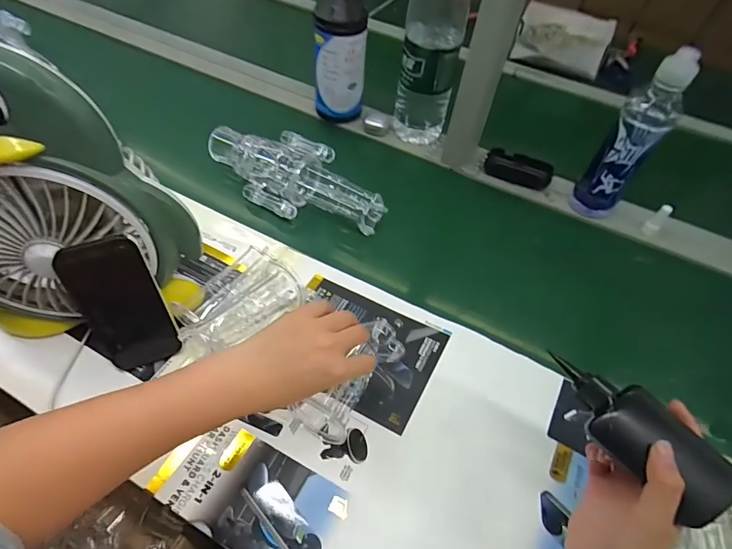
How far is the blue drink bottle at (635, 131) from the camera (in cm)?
60.0
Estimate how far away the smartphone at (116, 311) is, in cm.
44.0
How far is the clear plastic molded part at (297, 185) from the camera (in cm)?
64.3
